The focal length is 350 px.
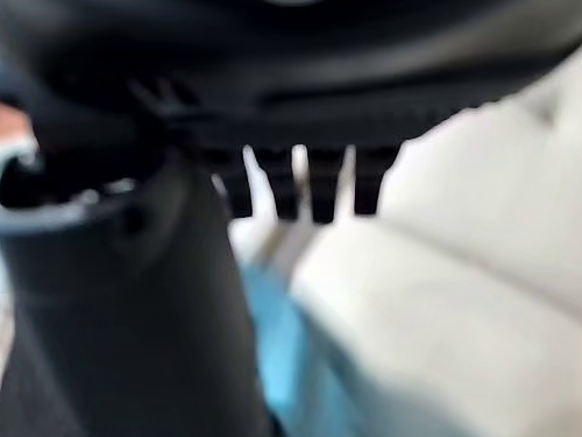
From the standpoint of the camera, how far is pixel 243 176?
107 mm

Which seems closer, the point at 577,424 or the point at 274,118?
the point at 274,118

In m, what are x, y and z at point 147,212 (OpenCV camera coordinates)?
(-0.024, -0.001, 0.062)

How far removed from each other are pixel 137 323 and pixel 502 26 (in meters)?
0.078

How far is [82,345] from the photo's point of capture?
6.9cm

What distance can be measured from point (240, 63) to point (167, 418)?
0.253 ft

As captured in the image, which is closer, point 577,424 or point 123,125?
point 123,125

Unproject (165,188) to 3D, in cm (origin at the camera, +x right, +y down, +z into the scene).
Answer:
(-2.2, -0.5, 6.3)

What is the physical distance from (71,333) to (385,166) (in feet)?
0.288

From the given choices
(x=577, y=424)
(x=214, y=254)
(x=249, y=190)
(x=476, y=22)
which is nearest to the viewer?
(x=476, y=22)

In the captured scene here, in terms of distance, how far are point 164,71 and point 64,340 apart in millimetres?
52

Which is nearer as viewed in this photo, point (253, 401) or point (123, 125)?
point (123, 125)

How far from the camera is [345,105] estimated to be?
5.9cm

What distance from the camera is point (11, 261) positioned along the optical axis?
6.0 centimetres

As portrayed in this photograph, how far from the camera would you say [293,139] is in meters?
0.067

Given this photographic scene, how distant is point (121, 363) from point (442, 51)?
8.0cm

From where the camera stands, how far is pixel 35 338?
0.225 ft

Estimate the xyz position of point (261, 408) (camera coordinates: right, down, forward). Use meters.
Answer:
(-0.008, 0.055, 0.104)

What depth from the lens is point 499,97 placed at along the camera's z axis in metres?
0.058

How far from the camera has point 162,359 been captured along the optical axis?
7.4cm

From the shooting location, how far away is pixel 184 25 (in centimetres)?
4.7

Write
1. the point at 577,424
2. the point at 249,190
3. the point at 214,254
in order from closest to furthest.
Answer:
the point at 214,254, the point at 249,190, the point at 577,424
